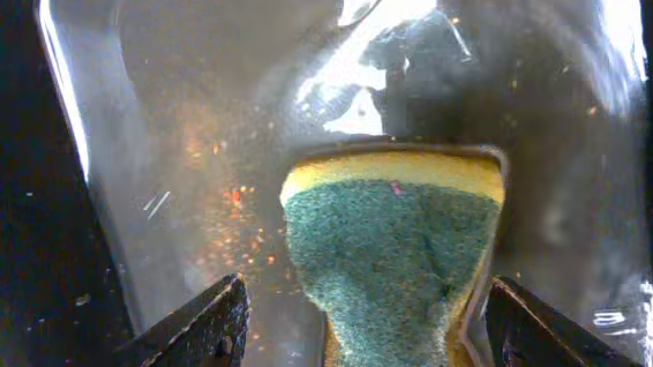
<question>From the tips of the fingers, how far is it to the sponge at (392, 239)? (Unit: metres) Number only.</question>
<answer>0.018</answer>
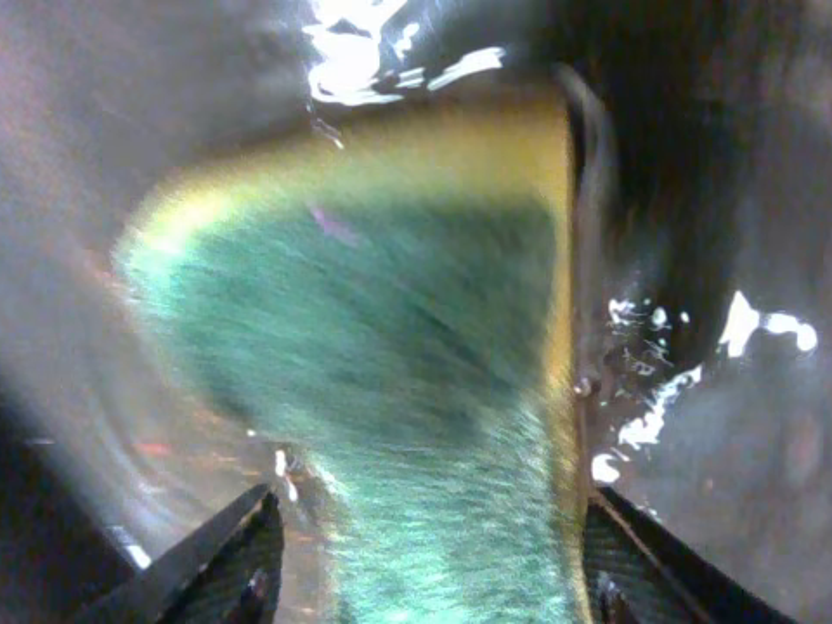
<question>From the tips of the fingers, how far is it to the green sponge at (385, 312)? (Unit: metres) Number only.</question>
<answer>0.040</answer>
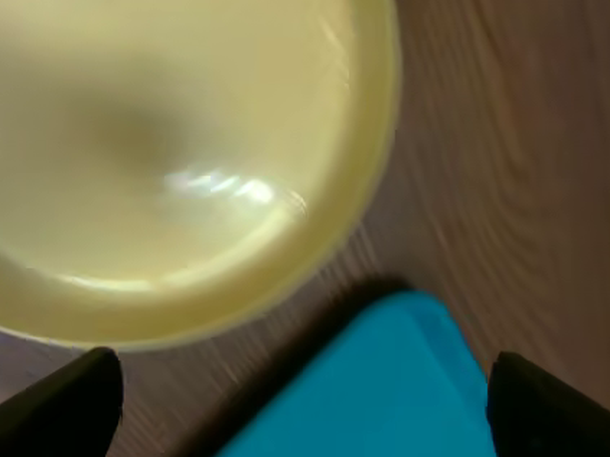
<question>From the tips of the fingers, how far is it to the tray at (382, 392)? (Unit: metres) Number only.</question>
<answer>0.206</answer>
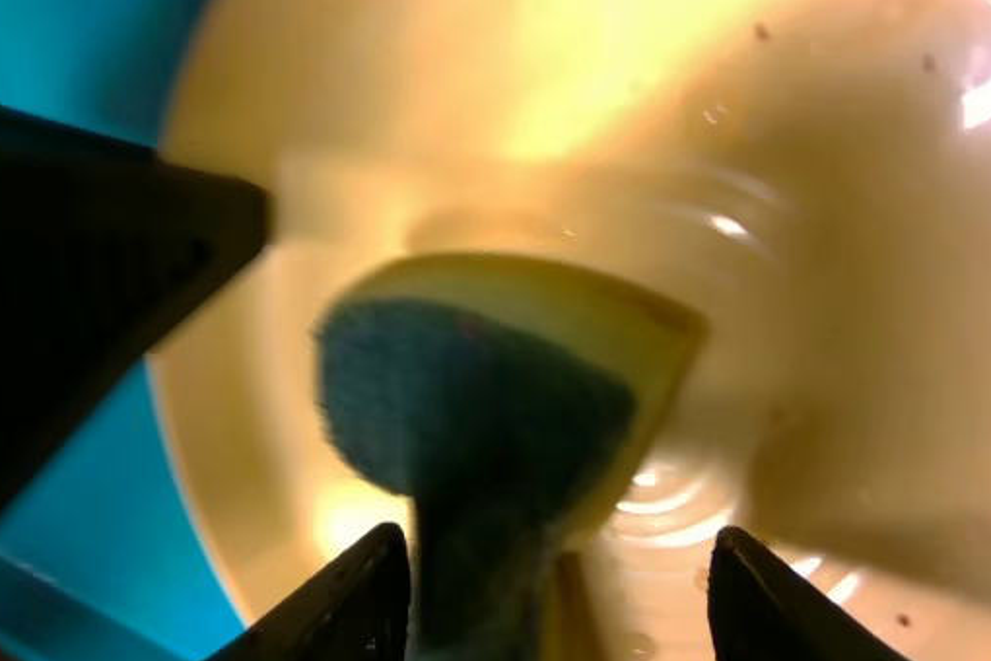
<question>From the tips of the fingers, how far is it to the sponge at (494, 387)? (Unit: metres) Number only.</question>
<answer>0.027</answer>
